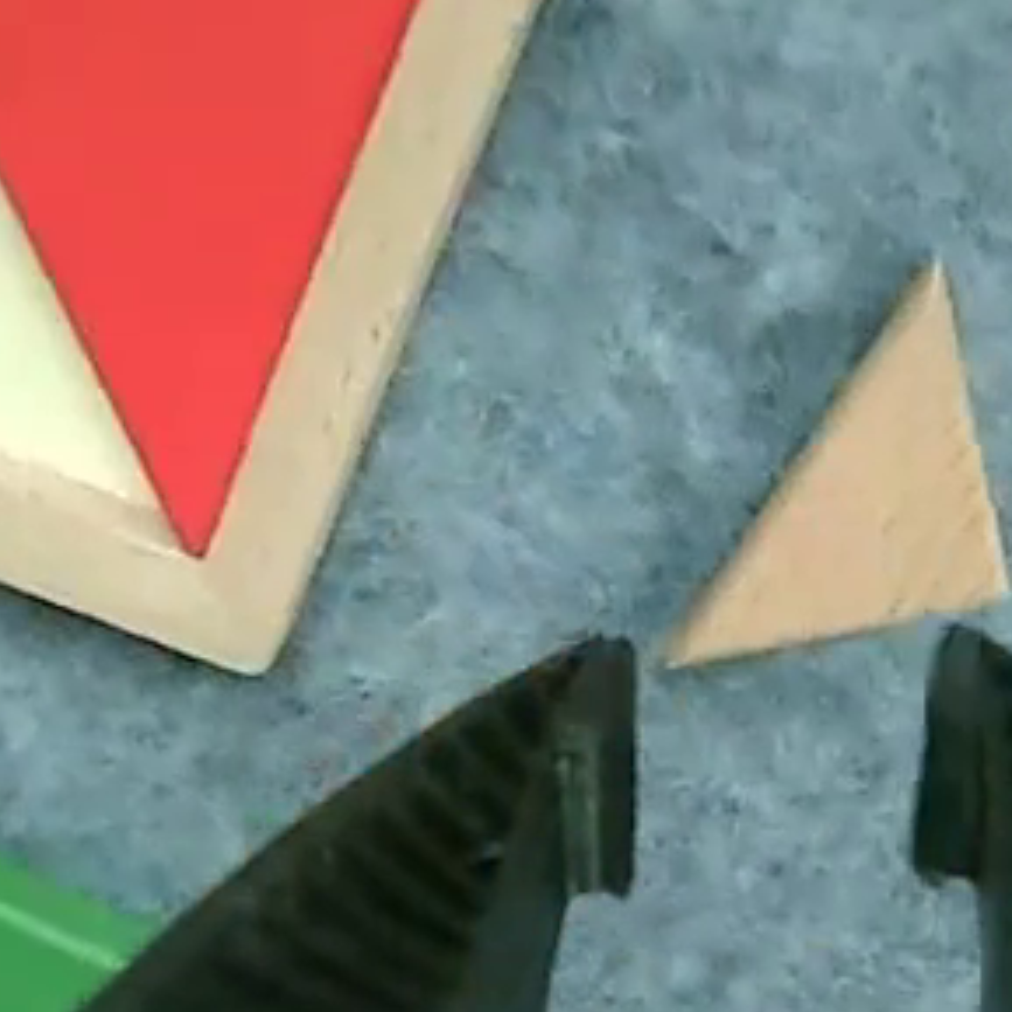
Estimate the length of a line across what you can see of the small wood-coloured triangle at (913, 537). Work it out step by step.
Actual size ≈ 2.4 cm
Edge pixels: (795, 458), (1001, 597)
Size in the image = √((1001 − 795)² + (597 − 458)²) = 249 px
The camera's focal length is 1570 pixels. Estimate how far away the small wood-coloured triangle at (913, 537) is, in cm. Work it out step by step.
Depth = focal length × actual size ÷ size in the image = 1570 × 2.4 ÷ 249 = 15.1 cm
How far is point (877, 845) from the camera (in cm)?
17.0
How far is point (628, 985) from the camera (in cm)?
17.4
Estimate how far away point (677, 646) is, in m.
0.164
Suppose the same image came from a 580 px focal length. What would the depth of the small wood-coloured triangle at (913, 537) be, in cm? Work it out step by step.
Depth = focal length × actual size ÷ size in the image = 580 × 2.4 ÷ 249 = 5.6 cm
